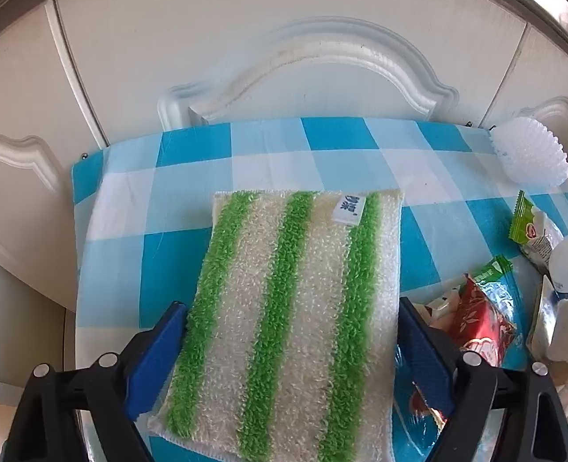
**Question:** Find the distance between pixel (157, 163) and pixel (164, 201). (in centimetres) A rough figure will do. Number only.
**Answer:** 4

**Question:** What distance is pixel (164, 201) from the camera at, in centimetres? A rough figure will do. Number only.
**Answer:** 16

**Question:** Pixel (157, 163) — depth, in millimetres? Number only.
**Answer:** 176

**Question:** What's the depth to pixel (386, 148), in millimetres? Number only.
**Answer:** 199

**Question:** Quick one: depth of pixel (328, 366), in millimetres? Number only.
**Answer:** 92

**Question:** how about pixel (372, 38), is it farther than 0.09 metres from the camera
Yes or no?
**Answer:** Yes.

